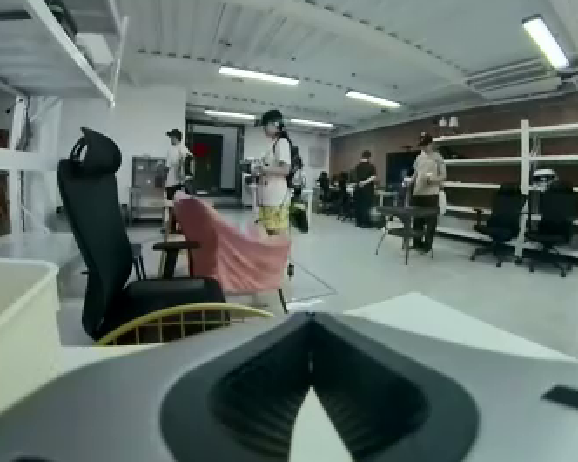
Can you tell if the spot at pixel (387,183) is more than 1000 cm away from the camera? No.
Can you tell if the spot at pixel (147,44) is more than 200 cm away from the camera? Yes.
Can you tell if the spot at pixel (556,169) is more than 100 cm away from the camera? Yes.
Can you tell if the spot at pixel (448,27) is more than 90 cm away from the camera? Yes.
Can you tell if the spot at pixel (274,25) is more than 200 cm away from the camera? Yes.
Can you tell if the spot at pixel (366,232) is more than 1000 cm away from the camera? No.
